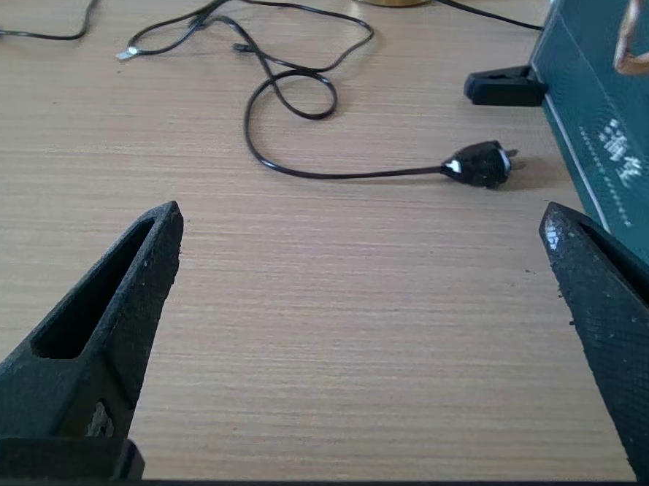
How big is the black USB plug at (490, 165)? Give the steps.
True size: about 4.2 cm
Edge pixels: (456, 154), (510, 172)
Size in the image = sqrt((510 - 456)^2 + (172 - 154)^2) = 57 px
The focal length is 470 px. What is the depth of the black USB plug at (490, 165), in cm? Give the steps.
Distance from the camera = focal length * true size / size in the image = 470 * 4.2 / 57 = 34.6 cm
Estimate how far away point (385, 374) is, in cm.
25.8
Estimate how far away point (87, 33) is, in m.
0.464
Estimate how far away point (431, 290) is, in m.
0.294
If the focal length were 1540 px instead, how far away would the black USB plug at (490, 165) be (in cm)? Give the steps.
Distance from the camera = focal length * true size / size in the image = 1540 * 4.2 / 57 = 113.5 cm
